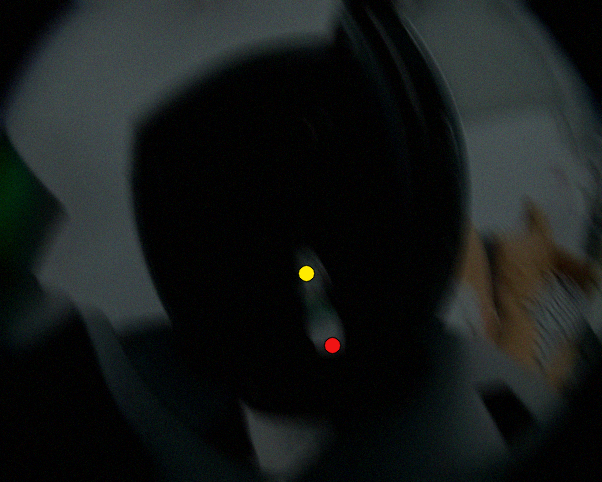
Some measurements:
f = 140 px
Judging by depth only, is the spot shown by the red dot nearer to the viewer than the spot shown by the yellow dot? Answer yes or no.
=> yes
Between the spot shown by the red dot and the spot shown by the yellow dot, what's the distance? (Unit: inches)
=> 4.5 inches
